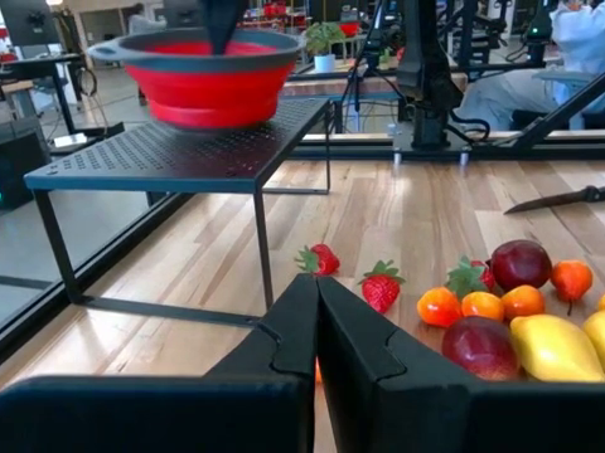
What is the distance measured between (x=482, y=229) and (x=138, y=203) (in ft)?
9.070

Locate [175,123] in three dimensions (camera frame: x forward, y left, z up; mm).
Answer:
(393, 124, 100)

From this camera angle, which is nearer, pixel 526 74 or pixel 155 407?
pixel 155 407

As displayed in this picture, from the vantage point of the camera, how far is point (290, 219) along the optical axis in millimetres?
570

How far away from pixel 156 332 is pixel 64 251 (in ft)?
0.428

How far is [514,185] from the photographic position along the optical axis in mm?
630

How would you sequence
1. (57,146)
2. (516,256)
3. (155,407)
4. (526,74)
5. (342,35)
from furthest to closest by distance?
1. (57,146)
2. (342,35)
3. (526,74)
4. (516,256)
5. (155,407)

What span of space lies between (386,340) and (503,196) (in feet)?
1.939

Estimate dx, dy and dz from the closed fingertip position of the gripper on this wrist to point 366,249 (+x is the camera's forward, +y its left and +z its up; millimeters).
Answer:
(370, -69, -7)

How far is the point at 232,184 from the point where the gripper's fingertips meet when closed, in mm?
211

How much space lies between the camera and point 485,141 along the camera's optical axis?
30.48 inches

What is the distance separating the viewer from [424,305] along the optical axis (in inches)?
13.77

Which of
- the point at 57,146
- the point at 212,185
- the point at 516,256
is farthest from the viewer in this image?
the point at 57,146

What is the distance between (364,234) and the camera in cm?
51.3

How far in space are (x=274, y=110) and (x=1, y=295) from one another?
212.0 centimetres

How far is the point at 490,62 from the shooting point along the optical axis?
234.0cm

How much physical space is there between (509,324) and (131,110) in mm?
4103

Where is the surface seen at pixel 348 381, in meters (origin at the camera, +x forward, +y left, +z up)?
(0.074, -0.008, -0.028)

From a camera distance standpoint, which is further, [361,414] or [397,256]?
[397,256]

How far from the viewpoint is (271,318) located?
0.078 meters

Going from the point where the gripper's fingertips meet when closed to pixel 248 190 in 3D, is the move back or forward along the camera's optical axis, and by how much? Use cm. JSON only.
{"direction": "forward", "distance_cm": 19.6}

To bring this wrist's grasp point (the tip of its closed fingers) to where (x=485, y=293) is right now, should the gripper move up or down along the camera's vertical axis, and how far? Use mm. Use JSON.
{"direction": "down", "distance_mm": 35}

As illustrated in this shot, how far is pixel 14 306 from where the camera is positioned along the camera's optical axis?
1.819m

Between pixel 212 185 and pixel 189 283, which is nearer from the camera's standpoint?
pixel 212 185

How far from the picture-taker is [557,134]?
80.7cm

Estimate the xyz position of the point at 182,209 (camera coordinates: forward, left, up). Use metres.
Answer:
(0.626, 0.188, 0.026)

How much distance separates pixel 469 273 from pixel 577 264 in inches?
3.70
